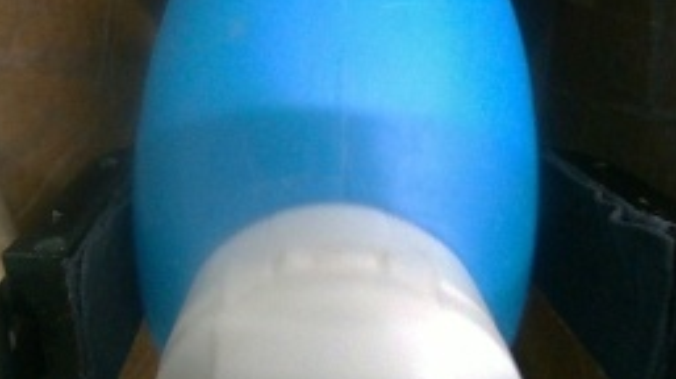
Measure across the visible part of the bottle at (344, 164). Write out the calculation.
Physical span ≈ 4.6 cm
Endpoints: (135, 164), (535, 164)
Apparent span = 535 - 135 = 400 px
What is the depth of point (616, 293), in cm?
7.1
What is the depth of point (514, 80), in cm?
6.4
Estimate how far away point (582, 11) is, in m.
0.111
